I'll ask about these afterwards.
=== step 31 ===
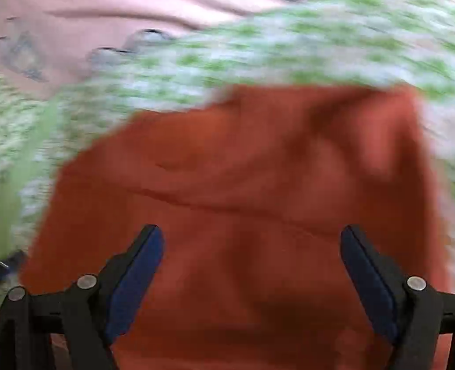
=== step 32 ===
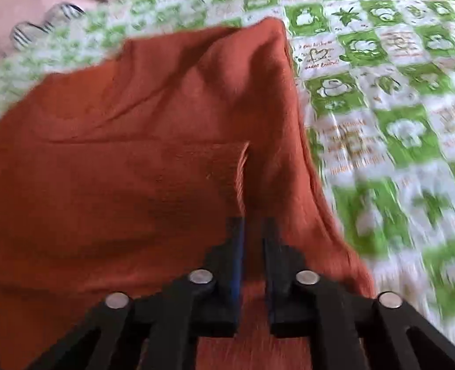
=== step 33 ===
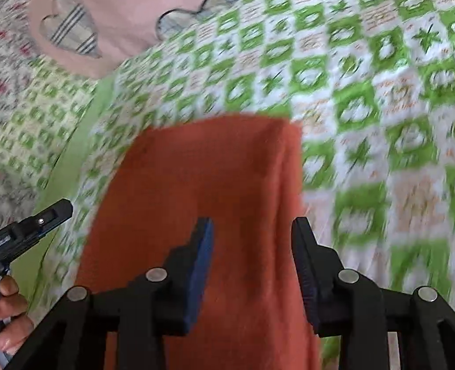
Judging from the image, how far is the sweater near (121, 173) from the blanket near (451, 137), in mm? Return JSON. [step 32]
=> {"value_mm": 232}
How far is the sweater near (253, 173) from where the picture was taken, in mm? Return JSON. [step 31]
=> {"value_mm": 217}
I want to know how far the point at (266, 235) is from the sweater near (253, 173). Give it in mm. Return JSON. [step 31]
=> {"value_mm": 57}
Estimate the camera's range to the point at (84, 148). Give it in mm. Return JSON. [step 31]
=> {"value_mm": 365}
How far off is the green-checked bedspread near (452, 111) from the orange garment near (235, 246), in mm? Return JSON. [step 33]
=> {"value_mm": 180}
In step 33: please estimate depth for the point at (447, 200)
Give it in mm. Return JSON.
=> {"value_mm": 124}
